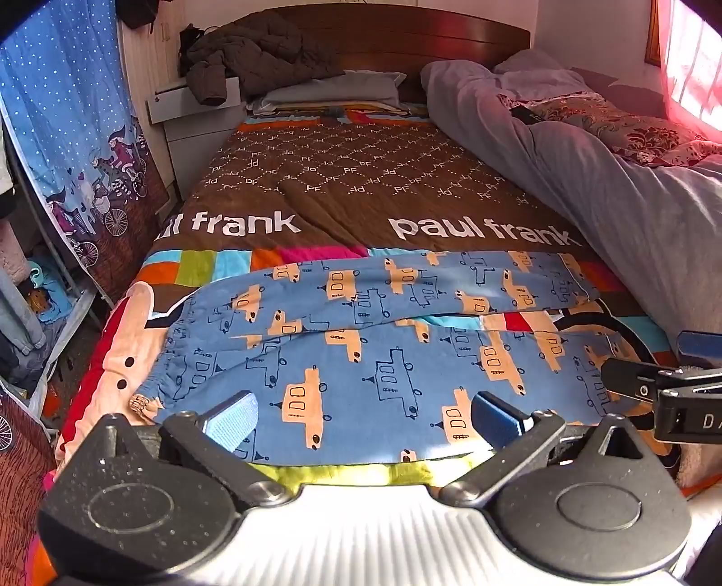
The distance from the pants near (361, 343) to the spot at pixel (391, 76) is 156.0 cm.
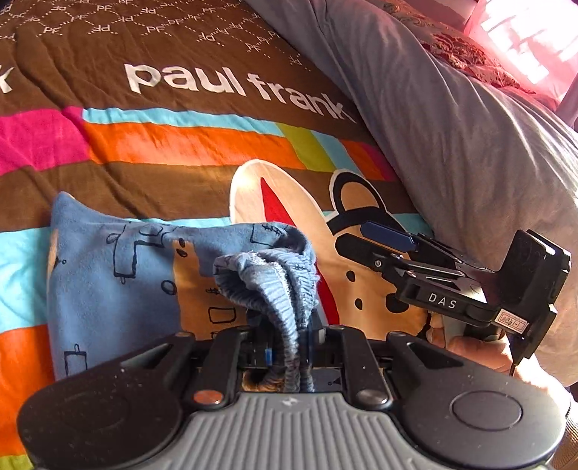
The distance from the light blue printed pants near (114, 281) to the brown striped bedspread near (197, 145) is 19.8 cm.
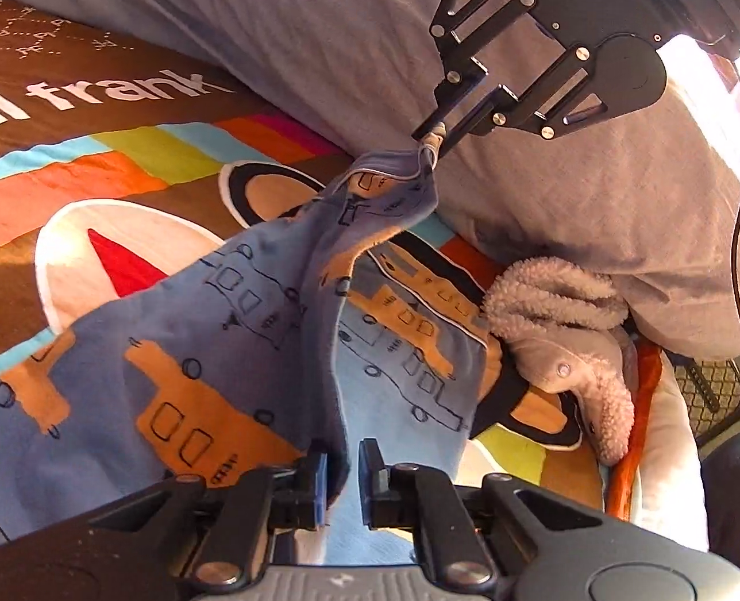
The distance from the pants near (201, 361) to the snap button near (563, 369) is 25.4 cm.
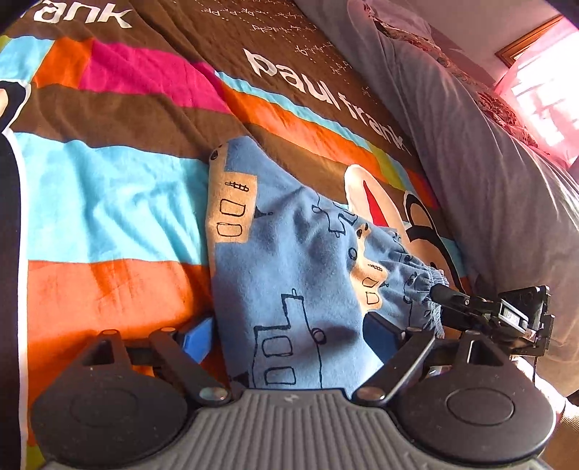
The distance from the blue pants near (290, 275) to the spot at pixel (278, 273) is 0.6 cm.
